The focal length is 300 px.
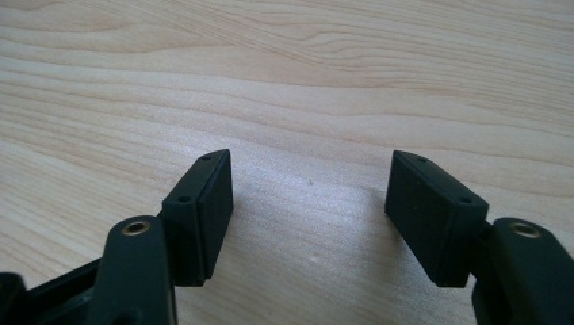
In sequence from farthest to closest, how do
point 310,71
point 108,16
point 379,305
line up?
point 108,16, point 310,71, point 379,305

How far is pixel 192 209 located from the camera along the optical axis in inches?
2.49

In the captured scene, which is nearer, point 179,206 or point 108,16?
point 179,206

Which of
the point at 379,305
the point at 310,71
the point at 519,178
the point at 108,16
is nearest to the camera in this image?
the point at 379,305

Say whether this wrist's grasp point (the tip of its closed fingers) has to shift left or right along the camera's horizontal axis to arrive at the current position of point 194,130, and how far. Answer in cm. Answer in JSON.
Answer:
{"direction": "left", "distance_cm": 4.7}

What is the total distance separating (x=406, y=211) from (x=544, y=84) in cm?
11.5

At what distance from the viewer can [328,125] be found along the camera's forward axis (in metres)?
0.12

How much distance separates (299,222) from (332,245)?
1.3 cm

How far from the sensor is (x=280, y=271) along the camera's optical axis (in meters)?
0.10

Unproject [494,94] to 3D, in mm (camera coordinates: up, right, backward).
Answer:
(31, 95, -133)

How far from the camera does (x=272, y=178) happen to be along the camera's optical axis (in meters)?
0.11

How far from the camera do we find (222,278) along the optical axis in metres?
0.09

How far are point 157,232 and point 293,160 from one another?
6.4 centimetres

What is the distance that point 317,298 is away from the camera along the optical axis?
9.1cm

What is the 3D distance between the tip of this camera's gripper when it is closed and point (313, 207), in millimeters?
12

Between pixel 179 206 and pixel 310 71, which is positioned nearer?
pixel 179 206

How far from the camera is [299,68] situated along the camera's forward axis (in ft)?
0.46

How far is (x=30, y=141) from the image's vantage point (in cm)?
11.9

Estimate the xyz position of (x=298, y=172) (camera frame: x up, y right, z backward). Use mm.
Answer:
(-4, 5, -112)

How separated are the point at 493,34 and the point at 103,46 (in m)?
0.20

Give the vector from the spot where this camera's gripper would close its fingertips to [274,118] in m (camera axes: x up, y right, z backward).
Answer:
(0.025, -0.014, -0.013)

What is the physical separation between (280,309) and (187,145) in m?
0.07

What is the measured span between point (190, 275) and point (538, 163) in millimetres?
133

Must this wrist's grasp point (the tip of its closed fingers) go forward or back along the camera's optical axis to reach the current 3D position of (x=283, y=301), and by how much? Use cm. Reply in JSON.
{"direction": "back", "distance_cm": 2.2}

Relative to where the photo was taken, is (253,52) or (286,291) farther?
(253,52)

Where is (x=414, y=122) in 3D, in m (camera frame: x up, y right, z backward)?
(0.017, 0.055, -0.125)

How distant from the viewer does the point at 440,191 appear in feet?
0.22
